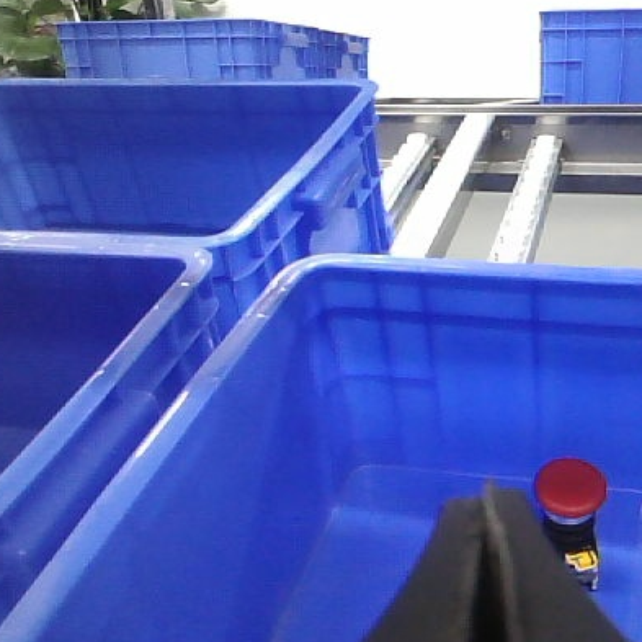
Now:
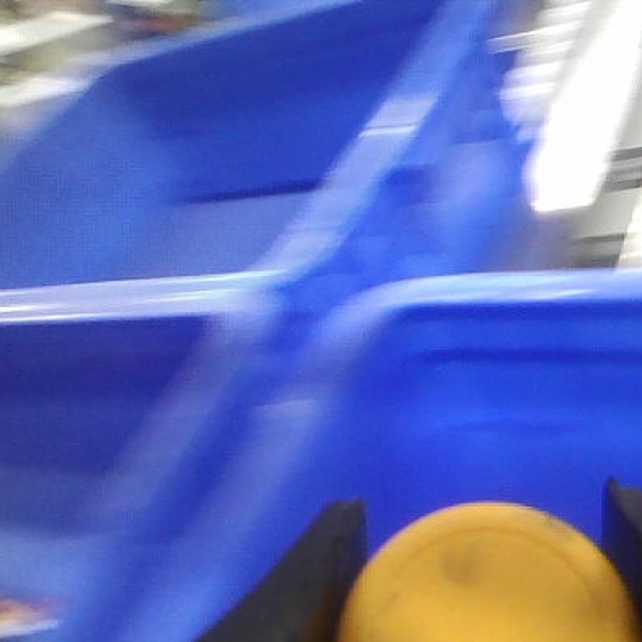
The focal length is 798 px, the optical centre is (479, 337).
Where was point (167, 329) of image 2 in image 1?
[104, 279]
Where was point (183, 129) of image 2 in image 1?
[67, 161]
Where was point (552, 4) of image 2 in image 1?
[400, 137]
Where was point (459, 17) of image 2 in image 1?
[356, 112]
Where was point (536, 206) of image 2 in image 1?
hidden
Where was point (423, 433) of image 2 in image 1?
[319, 373]
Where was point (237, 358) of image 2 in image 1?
[192, 289]
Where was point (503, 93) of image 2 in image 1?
[377, 177]
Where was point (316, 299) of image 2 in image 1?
[243, 271]
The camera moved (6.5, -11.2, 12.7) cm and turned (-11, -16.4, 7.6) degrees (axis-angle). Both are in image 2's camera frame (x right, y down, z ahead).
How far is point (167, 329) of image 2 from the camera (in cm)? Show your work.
Same point in image 1: (104, 279)
Lens distortion: small
With the camera's turn undone = (104, 279) rotated by (11, 16.4, -7.6) degrees = (336, 166)
Parallax in x = 336 − 167 = 169 px
Pixels from centre = 336 − 479 = -143 px
Depth = (focal length × move right − pixels from centre × move ahead) / parallax = (798 × 6.5 − (-143) × 12.7) / 169 = (5187 − (-1816.1)) / 169 = 7003.1 / 169 = 41.4 cm
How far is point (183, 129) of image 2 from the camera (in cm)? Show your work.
Same point in image 1: (67, 161)
Lens distortion: small
With the camera's turn undone = (67, 161) rotated by (11, 16.4, -7.6) degrees = (284, 59)
Parallax in x = 284 − 183 = 101 px
Pixels from centre = 284 − 479 = -195 px
Depth = (focal length × move right − pixels from centre × move ahead) / parallax = (798 × 6.5 − (-195) × 12.7) / 101 = (5187 − (-2476.5)) / 101 = 7663.5 / 101 = 75.9 cm
